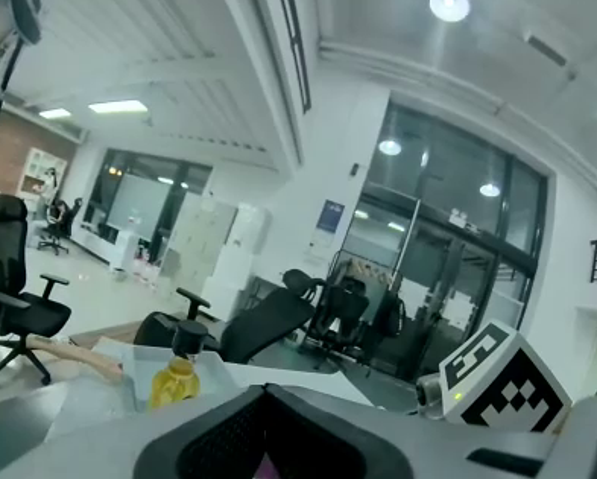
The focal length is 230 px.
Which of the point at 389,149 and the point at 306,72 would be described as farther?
the point at 389,149

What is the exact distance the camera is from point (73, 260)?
2.896m

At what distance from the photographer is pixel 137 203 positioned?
3991 millimetres

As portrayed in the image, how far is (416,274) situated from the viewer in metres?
3.453

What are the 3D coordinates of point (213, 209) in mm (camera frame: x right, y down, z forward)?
(-1212, -464, 3182)

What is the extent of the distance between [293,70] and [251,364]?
114.36 inches

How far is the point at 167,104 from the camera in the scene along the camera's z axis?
2.765 meters

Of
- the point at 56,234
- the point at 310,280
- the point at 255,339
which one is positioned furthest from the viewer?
the point at 56,234

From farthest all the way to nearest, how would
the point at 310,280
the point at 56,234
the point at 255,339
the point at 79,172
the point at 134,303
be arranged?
the point at 79,172
the point at 56,234
the point at 134,303
the point at 310,280
the point at 255,339

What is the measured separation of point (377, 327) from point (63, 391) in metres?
3.616

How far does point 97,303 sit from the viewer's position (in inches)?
81.18

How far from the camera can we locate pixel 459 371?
13.3cm

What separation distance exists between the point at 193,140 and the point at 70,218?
276.2 centimetres

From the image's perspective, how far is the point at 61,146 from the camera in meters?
3.491

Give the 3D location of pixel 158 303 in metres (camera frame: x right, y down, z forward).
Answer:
(-2.017, 0.898, 2.849)

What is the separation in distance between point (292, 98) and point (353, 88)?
2.255 m

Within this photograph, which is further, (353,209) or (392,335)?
(353,209)

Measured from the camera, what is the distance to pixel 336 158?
3604 millimetres

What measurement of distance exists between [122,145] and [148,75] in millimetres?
3435

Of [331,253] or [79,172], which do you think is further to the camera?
[79,172]

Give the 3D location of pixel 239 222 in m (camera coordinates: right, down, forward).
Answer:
(-0.824, -0.248, 3.172)

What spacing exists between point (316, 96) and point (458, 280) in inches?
150.36

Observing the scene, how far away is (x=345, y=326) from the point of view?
8.495 feet
